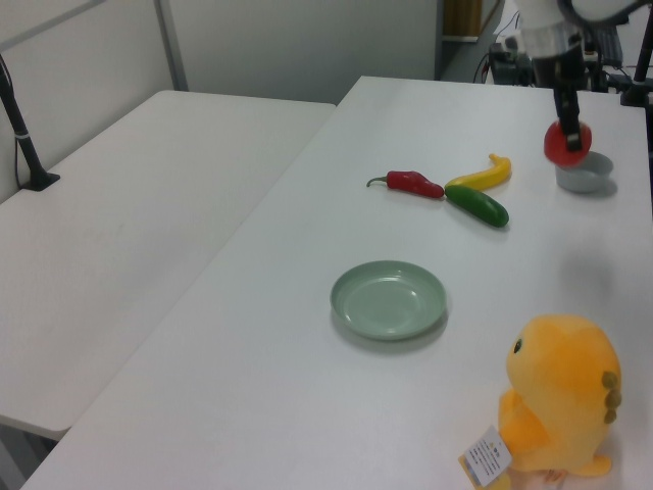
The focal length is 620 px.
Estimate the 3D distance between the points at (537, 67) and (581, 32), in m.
0.08
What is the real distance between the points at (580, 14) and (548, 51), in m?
0.13
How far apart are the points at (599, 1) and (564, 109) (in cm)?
20.3
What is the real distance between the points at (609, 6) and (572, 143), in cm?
26.8
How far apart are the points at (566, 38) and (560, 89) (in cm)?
8.2
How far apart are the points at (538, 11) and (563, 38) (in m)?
0.06
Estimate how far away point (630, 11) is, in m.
0.81
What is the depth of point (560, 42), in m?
0.94
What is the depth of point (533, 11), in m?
0.93
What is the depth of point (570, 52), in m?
0.97
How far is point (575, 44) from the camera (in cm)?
94.8
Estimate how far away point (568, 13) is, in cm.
84.1
